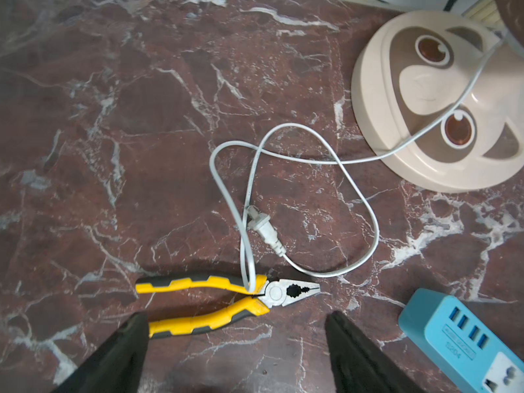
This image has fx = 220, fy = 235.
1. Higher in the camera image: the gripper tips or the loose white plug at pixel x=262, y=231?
In the camera image, the loose white plug at pixel x=262, y=231 appears higher than the gripper tips.
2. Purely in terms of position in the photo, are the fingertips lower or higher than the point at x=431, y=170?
In the photo, the fingertips appear lower than the point at x=431, y=170.
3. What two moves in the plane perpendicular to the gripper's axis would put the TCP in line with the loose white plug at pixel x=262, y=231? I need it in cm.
Move the gripper 2.5 cm right and 3.7 cm down.
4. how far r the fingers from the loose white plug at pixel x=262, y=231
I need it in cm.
Estimated at 12.2 cm.
